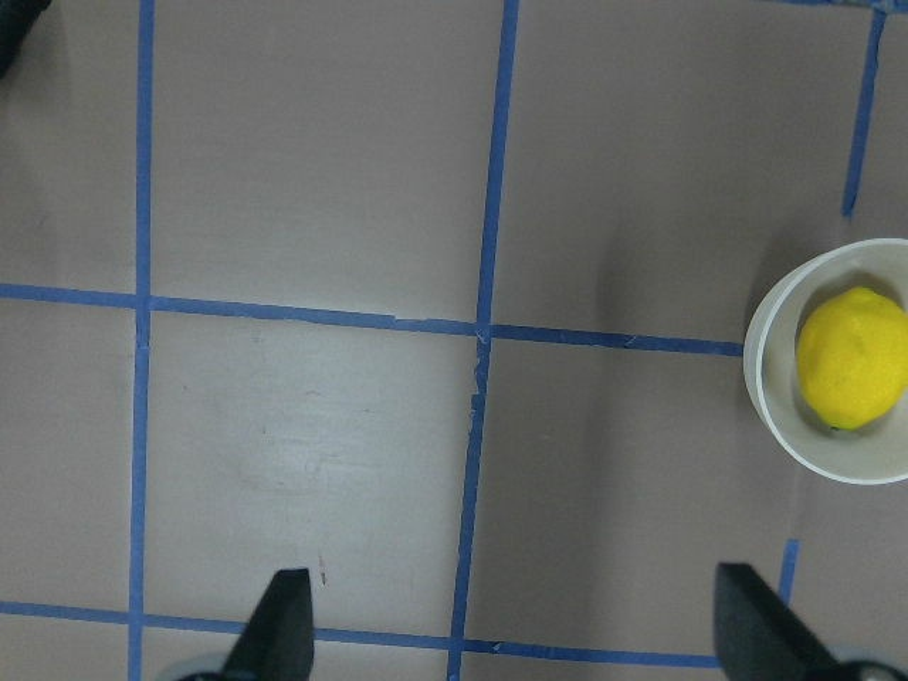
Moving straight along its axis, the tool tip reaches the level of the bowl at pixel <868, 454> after 0.26 m.
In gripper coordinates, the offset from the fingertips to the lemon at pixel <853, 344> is 0.23 m to the right, 0.03 m up and 0.25 m forward.
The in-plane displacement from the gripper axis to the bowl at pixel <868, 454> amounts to 0.25 m to the right and 0.04 m down.
